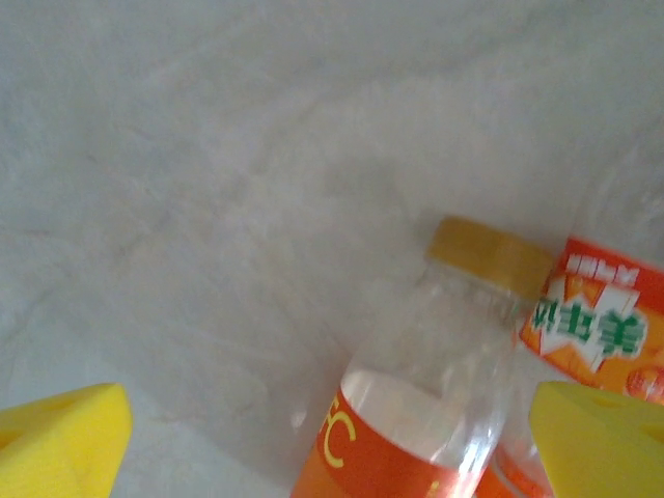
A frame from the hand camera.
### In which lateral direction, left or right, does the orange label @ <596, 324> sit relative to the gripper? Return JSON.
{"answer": "right"}

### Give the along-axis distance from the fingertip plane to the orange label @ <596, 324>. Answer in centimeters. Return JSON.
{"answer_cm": 3.2}

